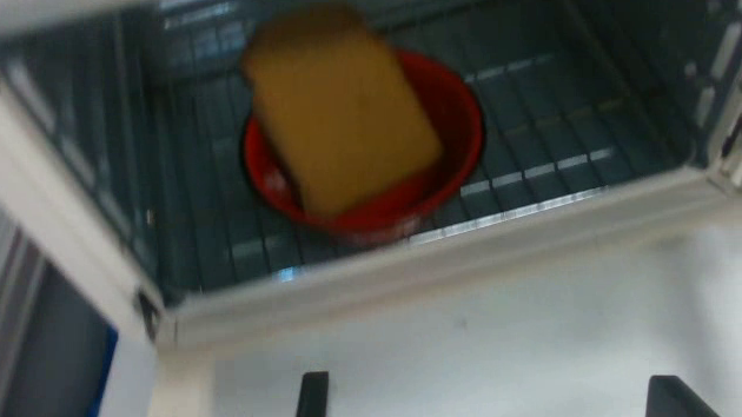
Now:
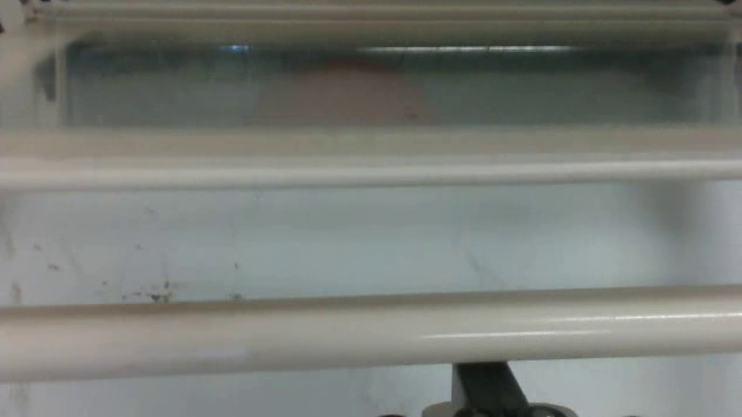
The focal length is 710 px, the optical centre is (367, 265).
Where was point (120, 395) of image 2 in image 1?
out of view
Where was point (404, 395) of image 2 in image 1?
out of view
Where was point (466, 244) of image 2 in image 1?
out of view
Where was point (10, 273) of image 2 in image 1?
out of view
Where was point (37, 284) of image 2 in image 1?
out of view
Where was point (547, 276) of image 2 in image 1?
out of view
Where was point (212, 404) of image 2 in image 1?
out of view
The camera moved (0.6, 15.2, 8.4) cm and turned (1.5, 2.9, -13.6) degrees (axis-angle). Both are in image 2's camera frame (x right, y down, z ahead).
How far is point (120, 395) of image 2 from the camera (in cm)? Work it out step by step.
Same point in image 1: out of view, so can't triangulate
Depth by eye ≈ 30.7 cm
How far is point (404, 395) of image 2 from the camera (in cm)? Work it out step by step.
Same point in image 1: out of view, so can't triangulate
Depth by eye ≈ 31.5 cm
